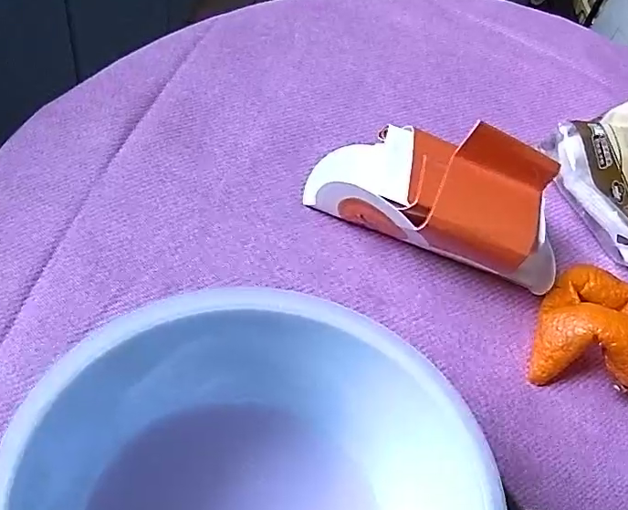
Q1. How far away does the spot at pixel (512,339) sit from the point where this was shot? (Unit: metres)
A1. 0.164

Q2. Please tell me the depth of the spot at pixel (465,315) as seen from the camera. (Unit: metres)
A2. 0.166

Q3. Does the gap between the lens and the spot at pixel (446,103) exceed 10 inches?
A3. No.

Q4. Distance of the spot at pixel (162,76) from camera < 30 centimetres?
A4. Yes.

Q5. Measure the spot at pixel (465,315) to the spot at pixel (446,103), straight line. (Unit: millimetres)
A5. 96

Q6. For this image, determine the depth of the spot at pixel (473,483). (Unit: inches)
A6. 3.5

